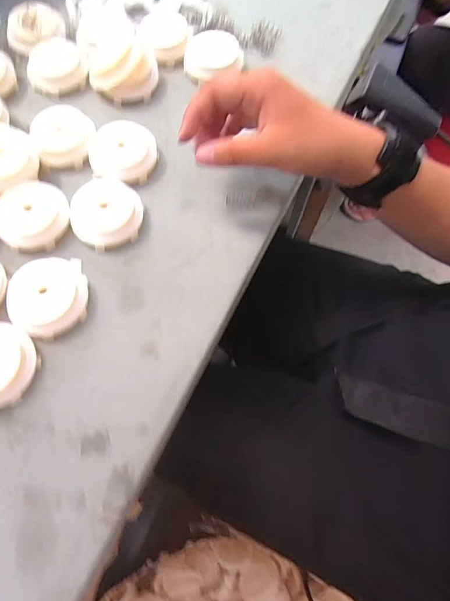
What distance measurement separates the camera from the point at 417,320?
0.376 meters

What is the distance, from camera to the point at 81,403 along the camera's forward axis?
263mm

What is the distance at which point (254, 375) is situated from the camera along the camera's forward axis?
0.414 metres

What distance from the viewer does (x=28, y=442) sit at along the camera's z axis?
0.251m

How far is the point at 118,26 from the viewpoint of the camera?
16.08 inches

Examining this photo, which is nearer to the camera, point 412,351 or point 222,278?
point 222,278

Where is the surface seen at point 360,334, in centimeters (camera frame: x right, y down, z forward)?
(13.6, 3.6, 39.7)

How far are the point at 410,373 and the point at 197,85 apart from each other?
1.118 ft

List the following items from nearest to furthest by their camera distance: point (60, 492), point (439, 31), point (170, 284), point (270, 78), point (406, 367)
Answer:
point (60, 492)
point (270, 78)
point (170, 284)
point (406, 367)
point (439, 31)

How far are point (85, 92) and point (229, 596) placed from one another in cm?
68.9

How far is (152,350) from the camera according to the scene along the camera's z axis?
0.282 m

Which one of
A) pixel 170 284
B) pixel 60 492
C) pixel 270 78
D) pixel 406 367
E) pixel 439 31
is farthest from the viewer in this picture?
pixel 439 31

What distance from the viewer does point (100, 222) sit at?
308 mm

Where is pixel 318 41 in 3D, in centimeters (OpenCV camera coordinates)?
(9.7, -27.4, 42.1)

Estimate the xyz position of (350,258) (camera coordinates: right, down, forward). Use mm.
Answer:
(156, -52, 495)

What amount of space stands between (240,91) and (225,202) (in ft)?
0.299

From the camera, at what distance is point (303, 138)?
270 mm

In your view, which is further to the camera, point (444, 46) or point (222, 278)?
point (444, 46)

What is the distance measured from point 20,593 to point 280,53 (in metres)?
0.505

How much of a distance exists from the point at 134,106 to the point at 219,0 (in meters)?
0.186

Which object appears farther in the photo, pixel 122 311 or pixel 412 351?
pixel 412 351

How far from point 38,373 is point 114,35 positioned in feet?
1.151

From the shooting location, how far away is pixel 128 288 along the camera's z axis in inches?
11.92
